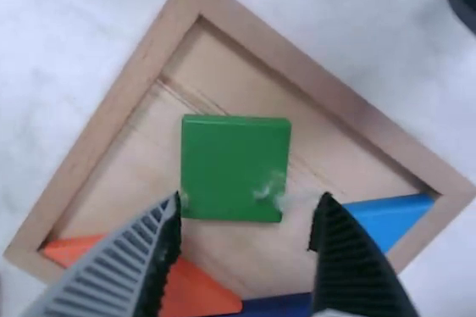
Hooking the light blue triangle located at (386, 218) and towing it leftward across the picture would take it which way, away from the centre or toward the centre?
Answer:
Toward the centre
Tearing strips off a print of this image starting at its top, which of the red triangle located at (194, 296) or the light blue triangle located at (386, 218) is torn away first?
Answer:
The light blue triangle
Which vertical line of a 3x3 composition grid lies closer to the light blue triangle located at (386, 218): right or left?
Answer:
Right
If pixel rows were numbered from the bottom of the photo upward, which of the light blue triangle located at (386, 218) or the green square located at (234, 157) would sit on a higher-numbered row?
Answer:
The green square
